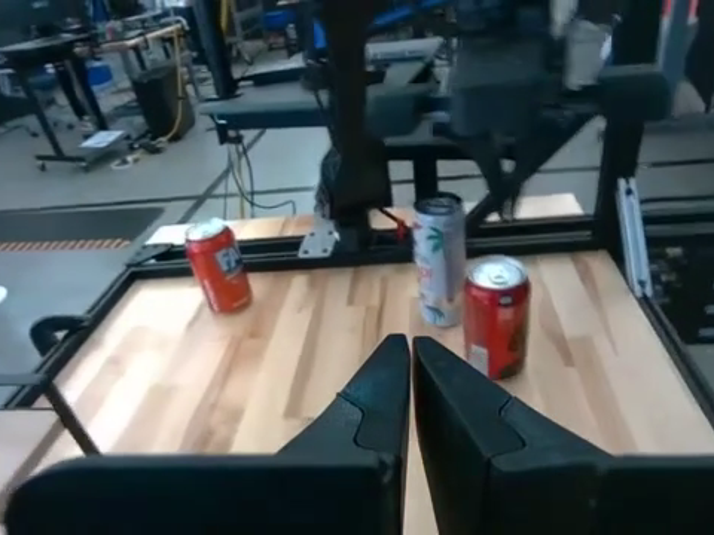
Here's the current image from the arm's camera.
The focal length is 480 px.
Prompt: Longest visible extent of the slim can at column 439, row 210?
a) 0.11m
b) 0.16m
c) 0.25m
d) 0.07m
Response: b

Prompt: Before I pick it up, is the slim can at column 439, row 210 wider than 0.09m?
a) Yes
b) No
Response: b

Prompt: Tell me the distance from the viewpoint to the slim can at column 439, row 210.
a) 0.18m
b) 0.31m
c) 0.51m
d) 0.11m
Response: c

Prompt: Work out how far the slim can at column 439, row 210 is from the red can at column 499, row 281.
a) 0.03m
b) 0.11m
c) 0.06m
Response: b

